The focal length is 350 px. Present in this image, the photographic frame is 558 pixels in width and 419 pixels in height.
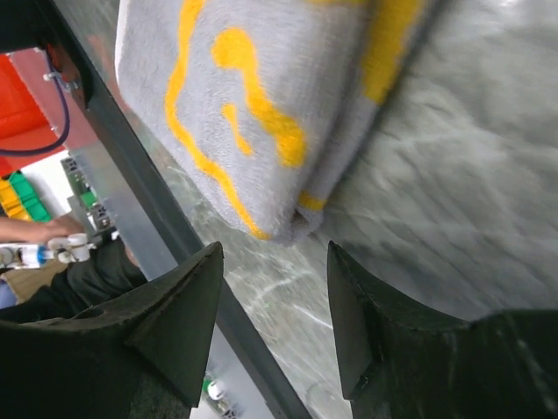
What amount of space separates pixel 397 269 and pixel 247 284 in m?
0.16

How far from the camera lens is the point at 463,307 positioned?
4.48 inches

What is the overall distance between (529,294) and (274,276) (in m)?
0.15

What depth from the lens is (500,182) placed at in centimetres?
8.5

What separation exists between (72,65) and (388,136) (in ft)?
1.14

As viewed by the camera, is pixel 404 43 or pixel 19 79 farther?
pixel 19 79

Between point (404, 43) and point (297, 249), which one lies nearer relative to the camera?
point (404, 43)

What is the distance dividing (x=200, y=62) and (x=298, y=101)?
0.05m

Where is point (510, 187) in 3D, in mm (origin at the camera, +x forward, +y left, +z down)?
(84, -58, -5)

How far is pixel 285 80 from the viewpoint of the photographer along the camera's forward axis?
0.09 m

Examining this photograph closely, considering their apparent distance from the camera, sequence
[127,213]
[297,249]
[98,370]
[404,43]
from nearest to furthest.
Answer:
[98,370] → [404,43] → [297,249] → [127,213]

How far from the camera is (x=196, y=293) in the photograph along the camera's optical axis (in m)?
0.11

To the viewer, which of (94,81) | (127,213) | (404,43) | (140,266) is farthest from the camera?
(140,266)

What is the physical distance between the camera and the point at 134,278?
0.94 m

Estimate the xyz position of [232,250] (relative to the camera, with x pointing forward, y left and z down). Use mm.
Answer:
(262, 35, 31)

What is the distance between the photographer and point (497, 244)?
9.4 centimetres

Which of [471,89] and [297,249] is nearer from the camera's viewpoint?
[471,89]

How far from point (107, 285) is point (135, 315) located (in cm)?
102.4

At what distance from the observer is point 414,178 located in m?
0.10

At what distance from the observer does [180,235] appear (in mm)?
350

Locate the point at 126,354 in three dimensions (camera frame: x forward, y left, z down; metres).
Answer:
(0.062, 0.027, 0.026)

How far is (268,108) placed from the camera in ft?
0.31

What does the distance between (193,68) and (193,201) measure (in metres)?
0.17
